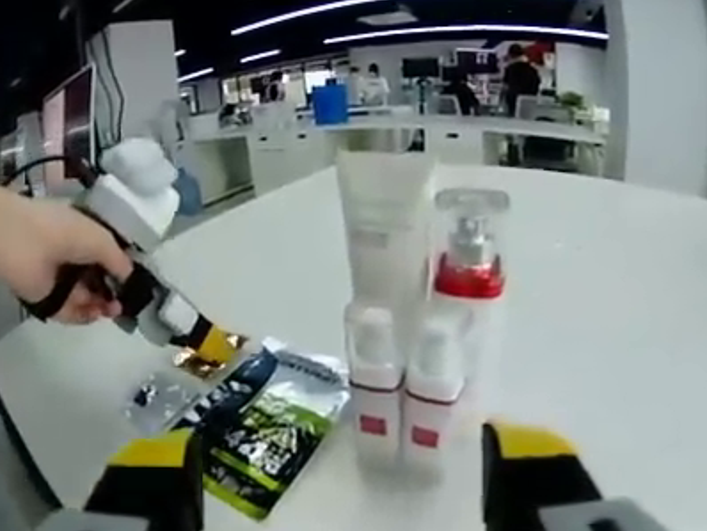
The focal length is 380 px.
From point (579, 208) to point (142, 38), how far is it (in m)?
4.942

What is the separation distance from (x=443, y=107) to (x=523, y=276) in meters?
3.940

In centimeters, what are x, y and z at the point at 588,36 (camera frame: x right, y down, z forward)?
(354.7, -340.5, 394.7)

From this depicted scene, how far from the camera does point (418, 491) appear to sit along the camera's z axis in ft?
0.652

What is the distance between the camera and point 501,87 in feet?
12.096

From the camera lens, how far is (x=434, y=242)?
196mm

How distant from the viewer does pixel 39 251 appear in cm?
15.7

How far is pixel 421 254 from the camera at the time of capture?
19.8 cm

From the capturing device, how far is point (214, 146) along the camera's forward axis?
3.548 meters

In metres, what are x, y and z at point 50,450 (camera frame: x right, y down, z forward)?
(-0.261, 0.162, 0.213)

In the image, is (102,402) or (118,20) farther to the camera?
(118,20)

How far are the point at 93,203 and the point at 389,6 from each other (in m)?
5.796

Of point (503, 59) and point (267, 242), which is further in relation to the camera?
point (503, 59)

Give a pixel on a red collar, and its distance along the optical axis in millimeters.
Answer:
[466,276], 183 millimeters

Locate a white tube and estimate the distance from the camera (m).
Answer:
[384,224], 0.197 m

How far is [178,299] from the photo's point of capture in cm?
24.7

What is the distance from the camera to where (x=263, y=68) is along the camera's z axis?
5.213m

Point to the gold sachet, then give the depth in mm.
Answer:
[215,352], 286 mm

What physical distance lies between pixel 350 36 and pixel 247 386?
6129 millimetres

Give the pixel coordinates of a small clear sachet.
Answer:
(153, 400)

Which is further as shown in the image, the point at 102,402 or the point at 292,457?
the point at 102,402
